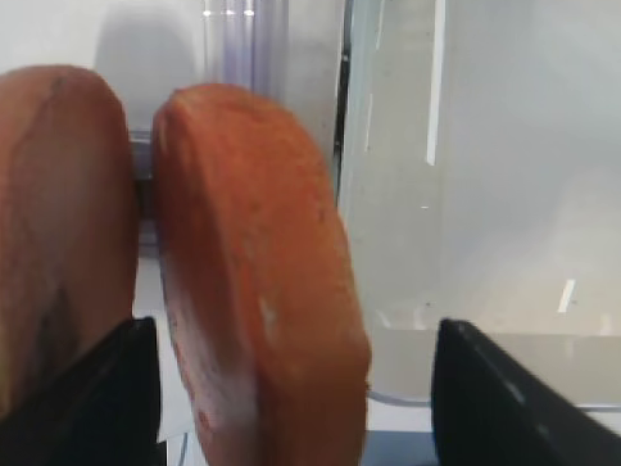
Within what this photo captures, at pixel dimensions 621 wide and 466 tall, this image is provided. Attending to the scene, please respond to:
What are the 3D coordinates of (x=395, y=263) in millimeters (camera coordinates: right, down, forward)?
(27, 10, 199)

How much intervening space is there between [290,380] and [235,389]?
0.020 meters

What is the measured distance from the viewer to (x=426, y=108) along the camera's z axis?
0.577ft

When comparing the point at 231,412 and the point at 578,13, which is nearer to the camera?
the point at 231,412

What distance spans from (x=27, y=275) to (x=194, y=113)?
0.041 metres

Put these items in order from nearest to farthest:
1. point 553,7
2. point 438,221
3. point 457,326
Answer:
point 457,326
point 553,7
point 438,221

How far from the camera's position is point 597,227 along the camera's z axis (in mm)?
196

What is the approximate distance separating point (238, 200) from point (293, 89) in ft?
0.254

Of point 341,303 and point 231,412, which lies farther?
point 231,412

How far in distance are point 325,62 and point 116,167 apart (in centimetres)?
6.2

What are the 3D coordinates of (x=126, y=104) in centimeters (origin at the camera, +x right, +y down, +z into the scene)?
(-5.1, -3.6, 17.2)

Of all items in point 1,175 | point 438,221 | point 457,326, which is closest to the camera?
point 1,175

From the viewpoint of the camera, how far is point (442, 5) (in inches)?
6.43

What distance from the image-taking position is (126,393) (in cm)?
9.8

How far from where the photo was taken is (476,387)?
100mm

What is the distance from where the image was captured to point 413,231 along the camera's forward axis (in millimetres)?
194

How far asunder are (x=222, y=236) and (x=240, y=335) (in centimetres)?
1.7

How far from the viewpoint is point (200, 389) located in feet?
0.488

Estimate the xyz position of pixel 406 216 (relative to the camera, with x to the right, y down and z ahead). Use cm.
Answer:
(2.9, -0.5, 19.1)

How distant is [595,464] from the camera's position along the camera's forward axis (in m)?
0.075

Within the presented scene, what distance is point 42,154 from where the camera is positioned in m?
0.103

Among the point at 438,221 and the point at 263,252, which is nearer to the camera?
the point at 263,252
